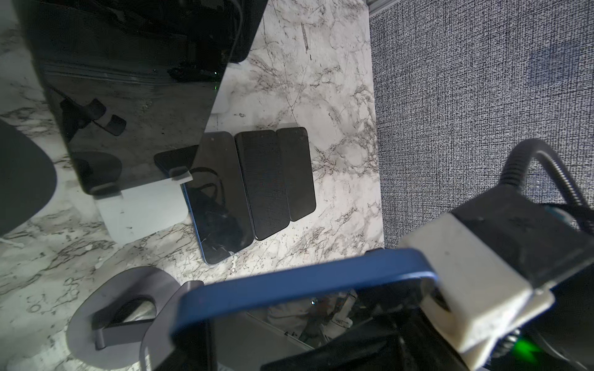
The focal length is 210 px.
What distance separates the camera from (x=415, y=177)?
63.6 centimetres

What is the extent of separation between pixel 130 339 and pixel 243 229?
14.3cm

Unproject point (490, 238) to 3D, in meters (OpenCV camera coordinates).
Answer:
(0.057, 0.014, 0.063)

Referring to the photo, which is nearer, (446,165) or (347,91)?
(347,91)

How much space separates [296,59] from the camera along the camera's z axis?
0.364 metres

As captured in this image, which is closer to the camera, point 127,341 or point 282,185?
point 127,341

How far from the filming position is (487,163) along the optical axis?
0.522m

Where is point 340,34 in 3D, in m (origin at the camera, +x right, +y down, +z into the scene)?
(0.078, -0.326, 0.463)

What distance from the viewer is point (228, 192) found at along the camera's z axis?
0.265 m

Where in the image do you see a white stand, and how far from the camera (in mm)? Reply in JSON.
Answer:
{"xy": [141, 209], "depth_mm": 199}

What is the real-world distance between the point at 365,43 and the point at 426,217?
1.640 feet

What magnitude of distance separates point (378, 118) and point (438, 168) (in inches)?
9.05

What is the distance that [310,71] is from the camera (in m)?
0.392

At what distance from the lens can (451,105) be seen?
54.4 cm

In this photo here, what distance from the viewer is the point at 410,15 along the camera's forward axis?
1.844ft

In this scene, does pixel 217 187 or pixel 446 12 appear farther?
pixel 446 12

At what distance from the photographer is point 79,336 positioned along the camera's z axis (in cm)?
17.5

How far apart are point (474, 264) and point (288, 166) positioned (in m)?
0.297
